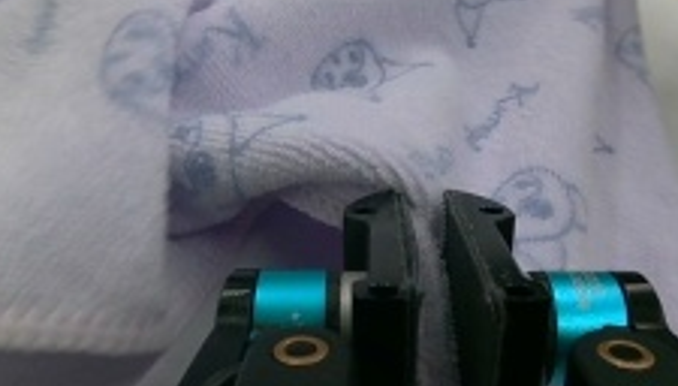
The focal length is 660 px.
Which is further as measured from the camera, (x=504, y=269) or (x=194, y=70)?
(x=194, y=70)

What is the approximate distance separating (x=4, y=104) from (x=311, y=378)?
95mm

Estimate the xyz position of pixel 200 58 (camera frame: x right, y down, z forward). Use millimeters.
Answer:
(-30, -29, 143)

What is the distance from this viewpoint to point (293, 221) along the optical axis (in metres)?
0.132

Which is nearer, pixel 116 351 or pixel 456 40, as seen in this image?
pixel 116 351

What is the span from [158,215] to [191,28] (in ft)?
0.191

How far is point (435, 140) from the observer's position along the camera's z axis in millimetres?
118

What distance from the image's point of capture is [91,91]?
12.3cm

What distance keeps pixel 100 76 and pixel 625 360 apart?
4.09 inches

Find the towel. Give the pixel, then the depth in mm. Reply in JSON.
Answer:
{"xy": [25, 82], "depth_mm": 131}

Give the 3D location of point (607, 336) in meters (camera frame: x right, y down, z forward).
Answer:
(0.029, 0.016, 0.069)

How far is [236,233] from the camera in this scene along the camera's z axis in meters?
0.129

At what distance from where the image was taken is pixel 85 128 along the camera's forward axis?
115 millimetres

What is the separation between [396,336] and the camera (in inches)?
2.93

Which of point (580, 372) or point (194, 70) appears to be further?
point (194, 70)

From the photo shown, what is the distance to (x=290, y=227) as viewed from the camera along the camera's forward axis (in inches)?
5.19

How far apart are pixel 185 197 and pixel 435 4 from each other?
85 millimetres

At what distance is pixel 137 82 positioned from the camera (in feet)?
0.405
